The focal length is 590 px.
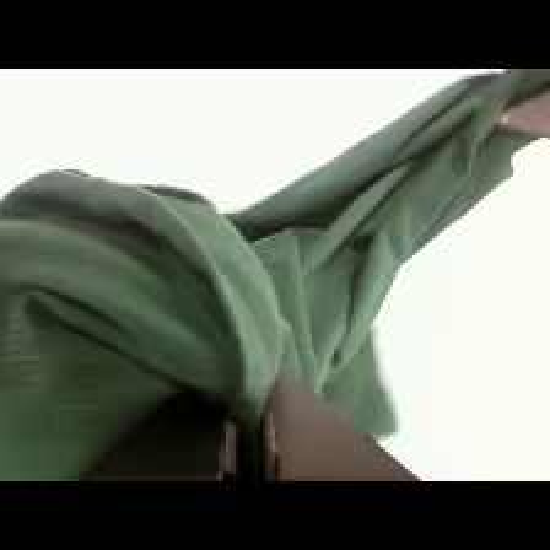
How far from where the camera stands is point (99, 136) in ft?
1.32

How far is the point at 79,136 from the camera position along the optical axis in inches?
15.52

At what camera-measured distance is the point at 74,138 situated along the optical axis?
0.39 metres

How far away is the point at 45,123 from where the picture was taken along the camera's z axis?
0.38m

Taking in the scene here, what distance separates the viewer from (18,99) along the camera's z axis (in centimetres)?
37.2

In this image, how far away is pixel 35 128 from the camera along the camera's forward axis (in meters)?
0.38

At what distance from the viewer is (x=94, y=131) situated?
401 millimetres
